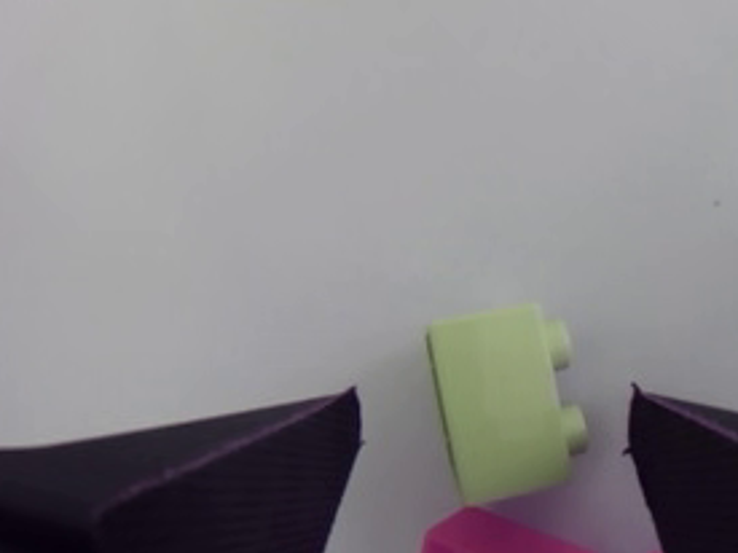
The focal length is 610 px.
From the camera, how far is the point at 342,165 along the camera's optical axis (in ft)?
0.514

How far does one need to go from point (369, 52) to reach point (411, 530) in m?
0.123

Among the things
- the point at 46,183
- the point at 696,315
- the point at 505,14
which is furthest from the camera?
the point at 46,183

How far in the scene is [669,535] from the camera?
0.254ft

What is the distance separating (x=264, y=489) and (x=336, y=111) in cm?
11.0

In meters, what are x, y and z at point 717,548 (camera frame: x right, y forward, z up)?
(0.043, 0.063, -0.036)

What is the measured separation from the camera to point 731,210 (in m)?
0.099

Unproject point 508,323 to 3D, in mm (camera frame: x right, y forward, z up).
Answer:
(22, 96, -8)

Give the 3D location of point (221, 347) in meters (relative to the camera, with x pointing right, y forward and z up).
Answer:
(-0.046, 0.185, -0.022)

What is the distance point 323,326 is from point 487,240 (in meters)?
0.052

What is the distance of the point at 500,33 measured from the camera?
0.425 ft

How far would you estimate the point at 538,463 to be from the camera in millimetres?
93

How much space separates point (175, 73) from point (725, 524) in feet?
0.701

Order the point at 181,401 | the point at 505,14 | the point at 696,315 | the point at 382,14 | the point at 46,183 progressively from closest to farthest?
1. the point at 696,315
2. the point at 505,14
3. the point at 382,14
4. the point at 181,401
5. the point at 46,183

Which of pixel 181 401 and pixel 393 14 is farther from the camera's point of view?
pixel 181 401

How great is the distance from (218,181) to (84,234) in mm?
99

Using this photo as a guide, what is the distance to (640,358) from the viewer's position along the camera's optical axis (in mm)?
110

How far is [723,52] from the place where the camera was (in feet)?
0.326

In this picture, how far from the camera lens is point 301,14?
0.169 m

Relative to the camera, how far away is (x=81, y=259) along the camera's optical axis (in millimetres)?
249

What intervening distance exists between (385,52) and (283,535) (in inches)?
4.64

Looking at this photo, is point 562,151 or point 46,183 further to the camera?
point 46,183
